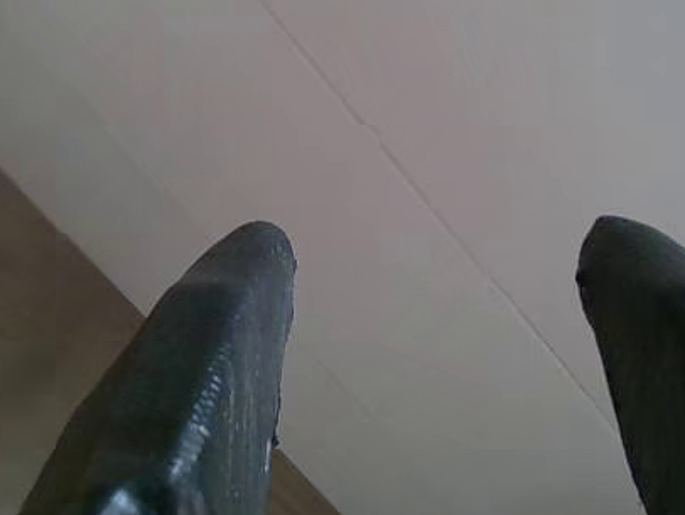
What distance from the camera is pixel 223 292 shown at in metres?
0.073

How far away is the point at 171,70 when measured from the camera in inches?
19.71

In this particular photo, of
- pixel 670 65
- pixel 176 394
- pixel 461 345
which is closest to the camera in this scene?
pixel 176 394

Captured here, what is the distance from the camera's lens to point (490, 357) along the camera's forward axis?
20.36 inches

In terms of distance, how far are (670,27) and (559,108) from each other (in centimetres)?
7.2

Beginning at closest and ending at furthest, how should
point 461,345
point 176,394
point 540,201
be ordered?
point 176,394, point 540,201, point 461,345

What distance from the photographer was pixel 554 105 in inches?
14.06

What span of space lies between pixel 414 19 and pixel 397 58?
29 millimetres

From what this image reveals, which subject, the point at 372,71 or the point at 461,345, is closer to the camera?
the point at 372,71

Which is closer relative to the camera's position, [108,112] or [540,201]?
[540,201]

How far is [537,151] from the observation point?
381mm

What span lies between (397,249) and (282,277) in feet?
1.331

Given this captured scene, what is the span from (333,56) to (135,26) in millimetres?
168

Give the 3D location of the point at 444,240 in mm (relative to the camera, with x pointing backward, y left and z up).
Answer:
(-466, -70, 12)

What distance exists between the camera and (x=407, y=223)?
18.65 inches

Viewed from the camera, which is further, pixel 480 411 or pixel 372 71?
pixel 480 411

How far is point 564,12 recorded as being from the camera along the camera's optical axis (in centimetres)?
32.2

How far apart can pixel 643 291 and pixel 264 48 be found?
400 mm

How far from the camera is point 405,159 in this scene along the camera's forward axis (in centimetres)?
43.8

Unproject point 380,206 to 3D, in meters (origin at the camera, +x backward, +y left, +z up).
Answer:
(-0.477, -0.027, 0.036)

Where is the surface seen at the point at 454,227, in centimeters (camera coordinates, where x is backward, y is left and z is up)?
(-45.3, -7.5, 2.1)

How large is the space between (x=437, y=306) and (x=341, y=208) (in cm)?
10.3

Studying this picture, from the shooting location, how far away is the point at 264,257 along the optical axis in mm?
85
